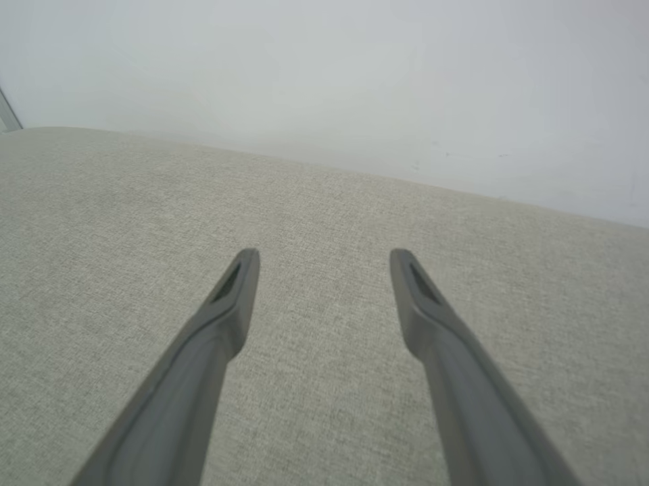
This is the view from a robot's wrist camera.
1. Less than 20 cm from the camera: is that where the plain pale wall at (x=322, y=81) is? Return a boolean.
False
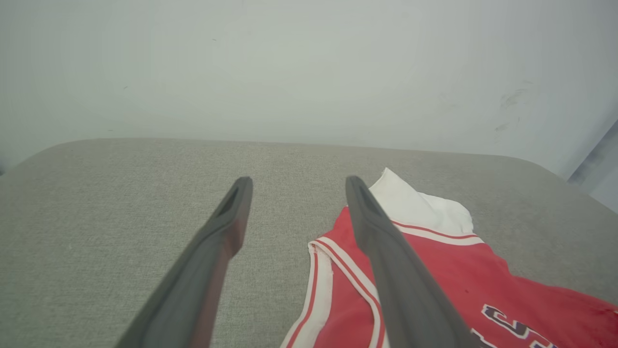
2. Less than 9 cm from the camera: is that where the garment at (x=458, y=280) is? Return a boolean.
False
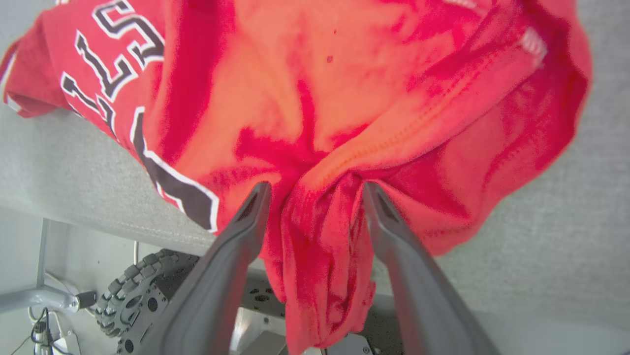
3. Less than 20 cm from the camera: is that where point (x=425, y=270) is? Return a boolean.
True
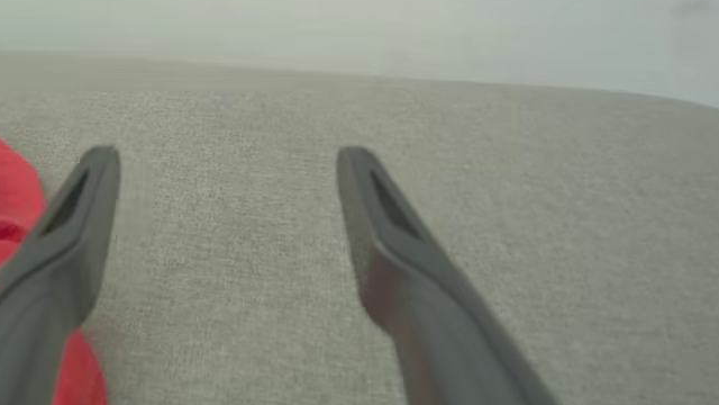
4. Less than 6 cm from the camera: is that where point (x=499, y=396) is? Return a boolean.
False
